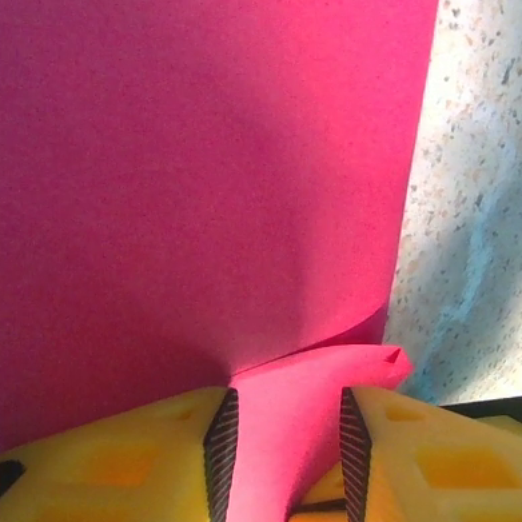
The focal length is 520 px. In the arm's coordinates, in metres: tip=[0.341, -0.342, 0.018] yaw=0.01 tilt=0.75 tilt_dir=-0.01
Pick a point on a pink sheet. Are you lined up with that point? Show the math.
Pink sheet: at (135, 119)
Spot straight below the gripper: (261, 387)
Error right in the picture ≈ -0.017 m
Error up in the picture ≈ 0.055 m
Picture right, in the arm's axes = (cos(yaw), sin(yaw)) = (cos(0.01), sin(0.01)) = (1.000, 0.010)
Picture up, in the arm's axes = (-sin(yaw), cos(yaw)) = (-0.010, 1.000)
Move = error right · picture right + error up · picture up = -0.017 · (1.000, 0.010) + 0.055 · (-0.010, 1.000) = (-0.018, 0.055) m
Goal = tip + move = (0.341, -0.342) + (-0.018, 0.055) = (0.323, -0.287) m
Distance to move = √((-0.018)² + 0.055²) = 0.058 m
Lined up (within 0.02 m)? 0.058 ≥ 0.02, so no
